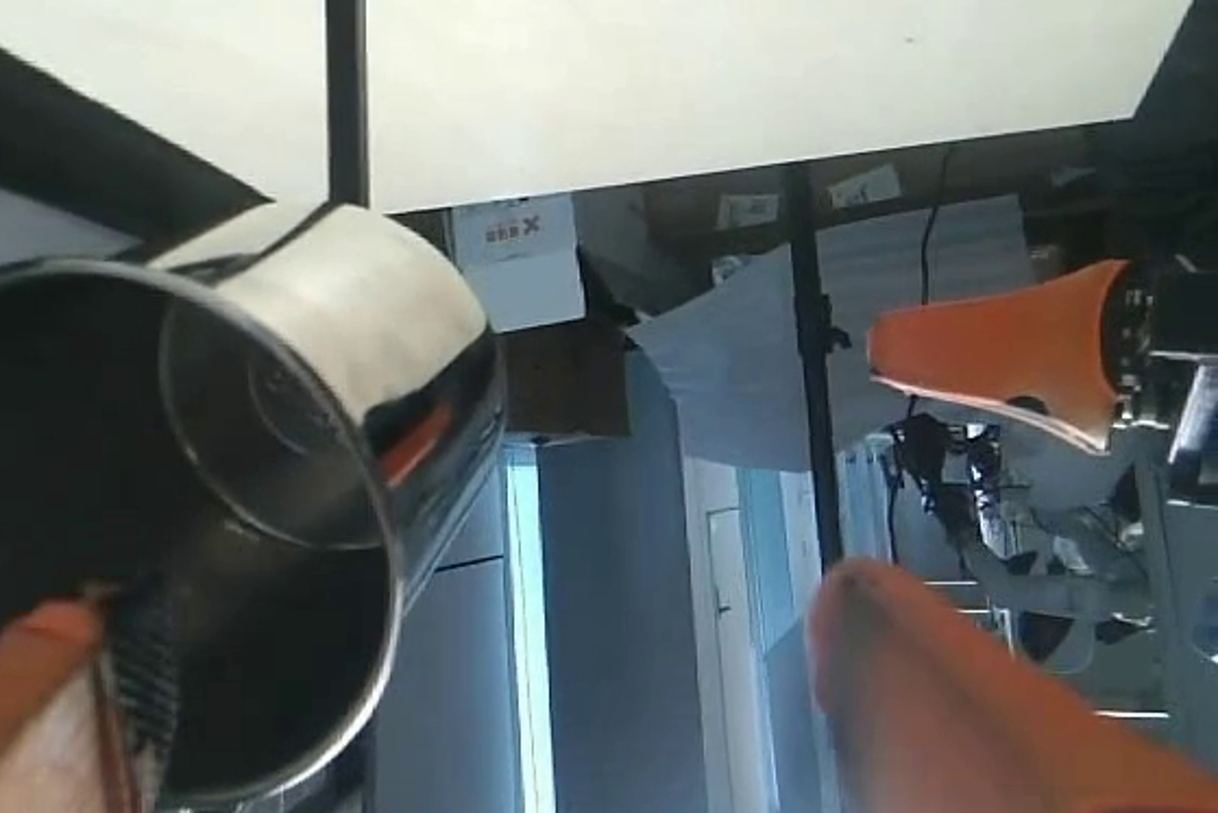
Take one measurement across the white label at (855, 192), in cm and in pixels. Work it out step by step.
Physical span ≈ 10.5 cm
Opposite edges: (831, 200), (899, 178)
Span in pixels = √((899 − 831)² + (200 − 178)²) = 71 px
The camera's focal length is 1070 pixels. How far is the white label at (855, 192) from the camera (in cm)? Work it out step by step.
Depth = focal length × physical span / span in pixels = 1070 × 10.5 / 71 = 158.2 cm
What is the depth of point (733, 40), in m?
0.58
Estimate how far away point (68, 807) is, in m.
0.09
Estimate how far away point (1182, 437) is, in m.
0.30
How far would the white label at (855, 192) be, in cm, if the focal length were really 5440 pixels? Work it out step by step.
Depth = focal length × physical span / span in pixels = 5440 × 10.5 / 71 = 804.5 cm
